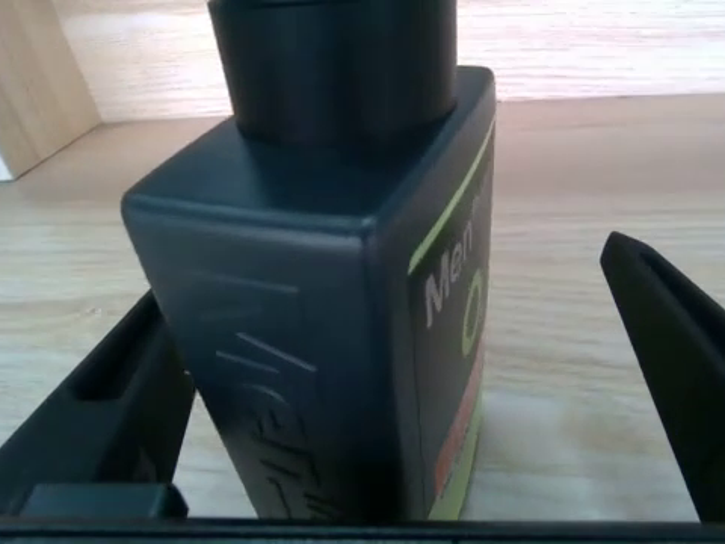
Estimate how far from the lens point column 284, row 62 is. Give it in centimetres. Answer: 6.2 cm
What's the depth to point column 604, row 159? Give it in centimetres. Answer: 27.1 cm
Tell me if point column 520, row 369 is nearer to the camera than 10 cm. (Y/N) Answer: N
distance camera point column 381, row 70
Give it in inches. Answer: 2.5 in
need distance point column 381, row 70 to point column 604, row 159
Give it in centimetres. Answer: 25.0 cm
